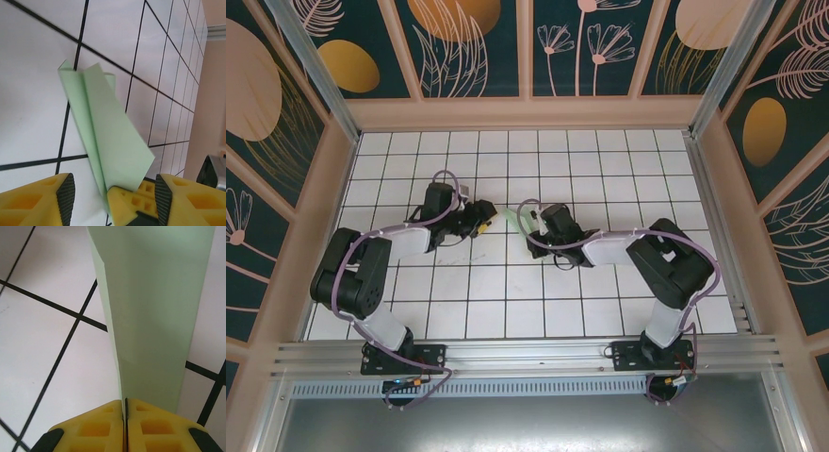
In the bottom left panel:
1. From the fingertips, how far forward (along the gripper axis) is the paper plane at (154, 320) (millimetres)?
The paper plane at (154, 320) is 39 mm ahead.
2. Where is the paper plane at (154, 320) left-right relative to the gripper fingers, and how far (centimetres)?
1.8 cm right, roughly.
